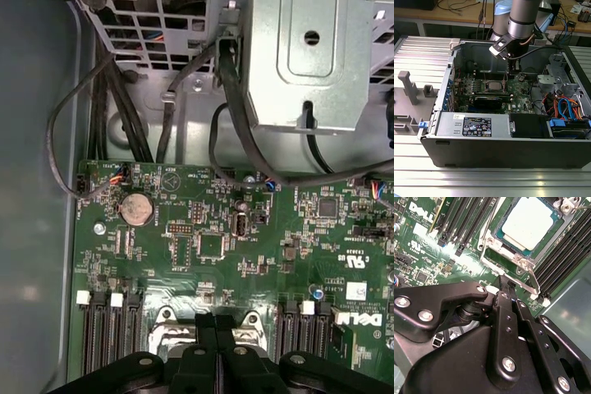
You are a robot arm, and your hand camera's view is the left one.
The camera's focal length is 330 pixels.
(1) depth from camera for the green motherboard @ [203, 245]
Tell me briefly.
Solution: 8.2in from the camera.
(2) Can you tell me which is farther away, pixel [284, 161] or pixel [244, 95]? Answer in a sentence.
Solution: I'd go with pixel [284, 161].
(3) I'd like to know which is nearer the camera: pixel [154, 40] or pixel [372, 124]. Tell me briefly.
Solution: Pixel [154, 40], it seems.
